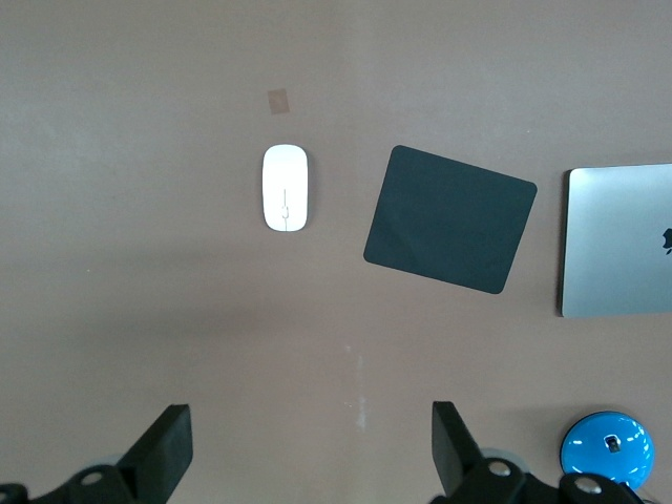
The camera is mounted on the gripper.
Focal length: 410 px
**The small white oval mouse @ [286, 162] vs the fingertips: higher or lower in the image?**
The small white oval mouse @ [286, 162] is higher in the image.

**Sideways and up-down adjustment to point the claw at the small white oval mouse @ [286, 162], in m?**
Approximately 0.059 metres to the left and 0.152 metres up.

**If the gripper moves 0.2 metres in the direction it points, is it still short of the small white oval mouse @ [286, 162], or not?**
Yes

